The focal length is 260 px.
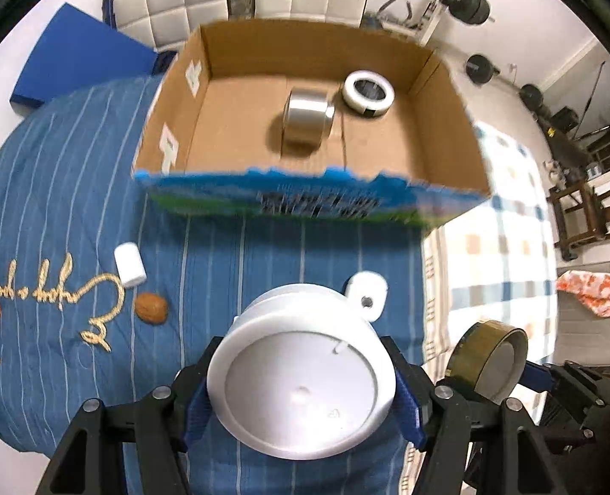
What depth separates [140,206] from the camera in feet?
0.942

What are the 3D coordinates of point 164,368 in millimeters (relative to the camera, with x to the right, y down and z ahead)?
(-165, 138, 250)

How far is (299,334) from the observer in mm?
75

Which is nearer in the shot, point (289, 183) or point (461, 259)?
point (289, 183)

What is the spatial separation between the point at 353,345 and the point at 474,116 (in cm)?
200.5

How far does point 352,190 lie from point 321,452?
20.8 cm

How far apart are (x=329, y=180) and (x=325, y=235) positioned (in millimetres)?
98

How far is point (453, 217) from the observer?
0.282 m

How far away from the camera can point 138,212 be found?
0.285m

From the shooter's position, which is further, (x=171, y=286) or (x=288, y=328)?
(x=171, y=286)

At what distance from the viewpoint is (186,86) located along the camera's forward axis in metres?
0.271

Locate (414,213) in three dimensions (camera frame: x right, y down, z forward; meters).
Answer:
(0.126, -0.040, 0.283)

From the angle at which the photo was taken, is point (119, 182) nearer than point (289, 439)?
No

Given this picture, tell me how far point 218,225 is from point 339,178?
0.510 feet

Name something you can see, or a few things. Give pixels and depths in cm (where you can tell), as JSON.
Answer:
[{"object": "white round jar", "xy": [301, 373], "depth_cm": 7.6}, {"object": "blue striped cloth", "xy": [64, 194]}, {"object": "walnut", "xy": [151, 307], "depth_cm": 25.2}, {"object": "white ring", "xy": [368, 93]}, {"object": "open cardboard box", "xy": [448, 121], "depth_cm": 26.3}, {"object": "silver metal cylinder", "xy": [307, 118], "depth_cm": 28.2}]

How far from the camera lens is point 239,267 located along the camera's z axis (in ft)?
0.938

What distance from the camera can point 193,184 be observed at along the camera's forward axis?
22.0 centimetres

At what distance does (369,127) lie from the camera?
1.129ft
